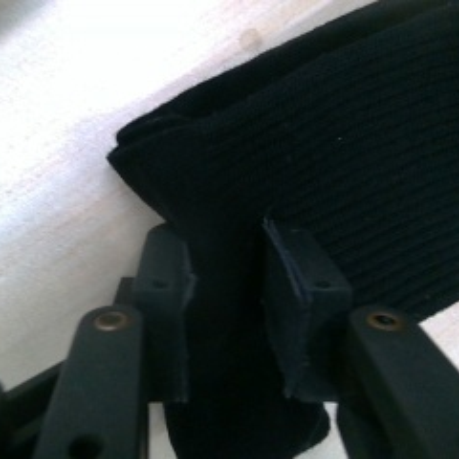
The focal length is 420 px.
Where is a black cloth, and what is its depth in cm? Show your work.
Position in the image: (393, 136)
Opposite edges: (294, 41), (425, 316)
Size in pixels = √((425 − 294)² + (316 − 41)²) = 305 px
Real size ≈ 7.0 cm
Depth = focal length × real size ÷ size in pixels = 420 × 7.0 ÷ 305 = 9.6 cm
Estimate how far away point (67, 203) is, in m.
0.106
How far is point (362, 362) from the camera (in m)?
0.064
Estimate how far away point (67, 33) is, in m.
0.103
